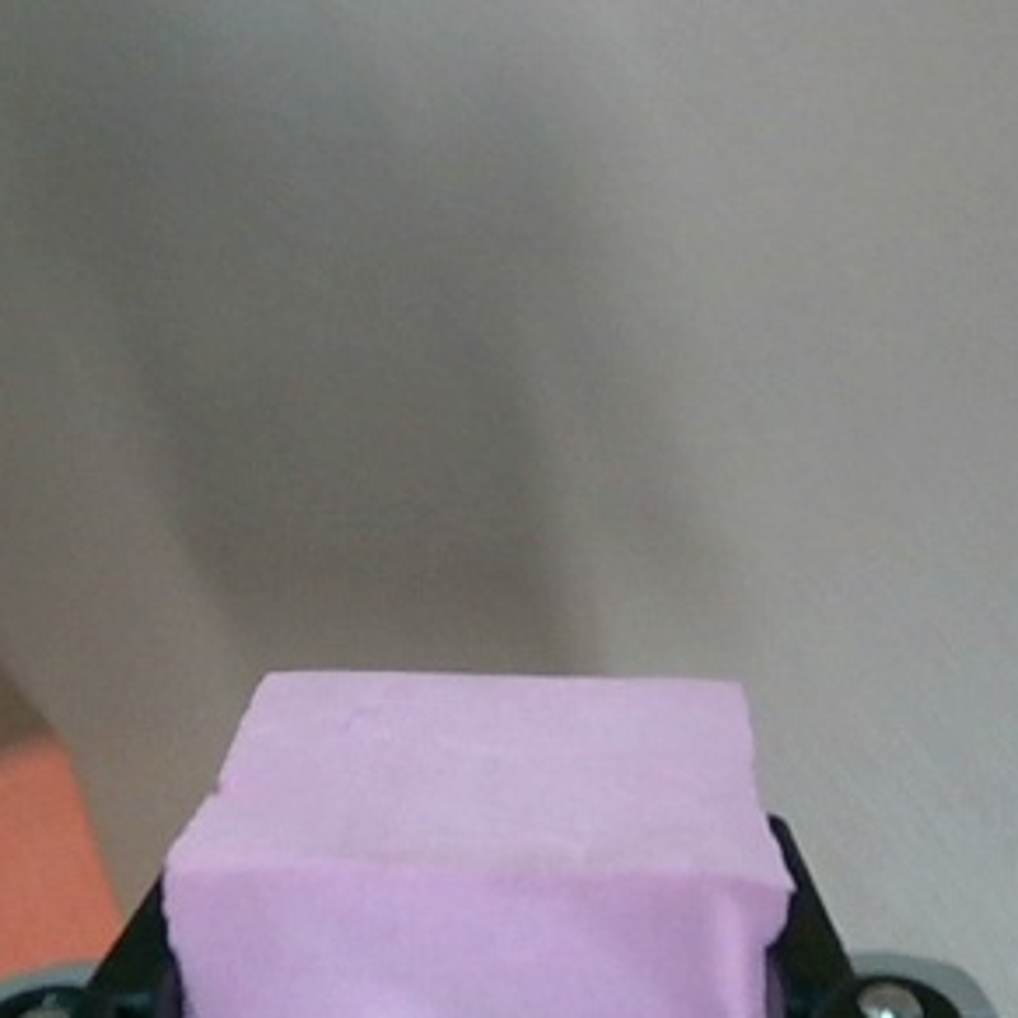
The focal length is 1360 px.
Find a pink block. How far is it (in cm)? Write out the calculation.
Location: (477, 904)
Endpoints: (173, 946), (764, 946)
Span in pixels = 764 - 173 = 591 px
True span: about 5.6 cm
Distance = focal length * true span / span in pixels = 1360 * 5.6 / 591 = 12.9 cm
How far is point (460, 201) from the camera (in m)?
0.290
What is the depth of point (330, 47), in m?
0.294
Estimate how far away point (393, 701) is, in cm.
16.5
